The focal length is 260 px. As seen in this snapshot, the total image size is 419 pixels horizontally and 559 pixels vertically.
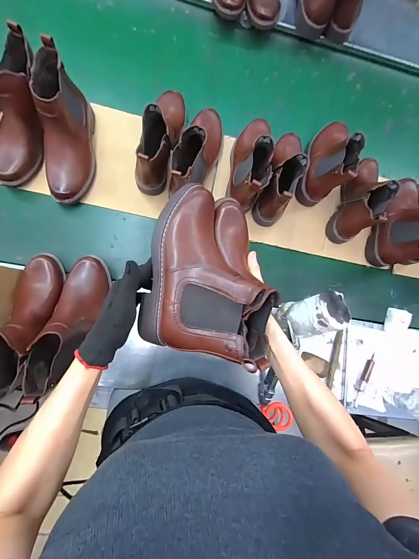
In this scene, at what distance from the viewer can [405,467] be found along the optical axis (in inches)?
28.26

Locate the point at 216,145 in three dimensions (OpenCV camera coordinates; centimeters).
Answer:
(1.8, -32.8, 63.9)

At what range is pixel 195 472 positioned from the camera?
8.50 inches

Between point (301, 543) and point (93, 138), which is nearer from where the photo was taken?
point (301, 543)

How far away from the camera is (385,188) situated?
1.990 ft

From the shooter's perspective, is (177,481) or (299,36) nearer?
(177,481)

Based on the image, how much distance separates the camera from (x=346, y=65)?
0.77 meters

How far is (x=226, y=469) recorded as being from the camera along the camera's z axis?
0.721 ft

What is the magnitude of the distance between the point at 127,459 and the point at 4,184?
0.64 metres

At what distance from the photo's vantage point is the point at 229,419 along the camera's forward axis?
0.35 metres

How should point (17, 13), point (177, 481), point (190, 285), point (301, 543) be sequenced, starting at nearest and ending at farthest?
1. point (301, 543)
2. point (177, 481)
3. point (190, 285)
4. point (17, 13)

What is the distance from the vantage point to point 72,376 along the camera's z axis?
1.037 feet

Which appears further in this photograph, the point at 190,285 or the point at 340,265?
the point at 340,265

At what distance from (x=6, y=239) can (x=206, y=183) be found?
20.22 inches

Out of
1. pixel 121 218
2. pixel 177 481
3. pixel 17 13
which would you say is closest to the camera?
pixel 177 481

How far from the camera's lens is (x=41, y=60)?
0.49 metres

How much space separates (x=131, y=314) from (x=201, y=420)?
16.6 centimetres

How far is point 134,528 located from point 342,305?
1.575ft

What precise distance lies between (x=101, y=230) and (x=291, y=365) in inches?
20.74

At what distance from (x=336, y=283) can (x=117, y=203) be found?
616mm

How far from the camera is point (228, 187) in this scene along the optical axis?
649 mm

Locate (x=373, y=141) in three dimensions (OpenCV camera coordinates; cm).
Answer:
(52.4, -44.2, 83.2)

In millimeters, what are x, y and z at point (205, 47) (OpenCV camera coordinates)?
(-12, -649, 729)
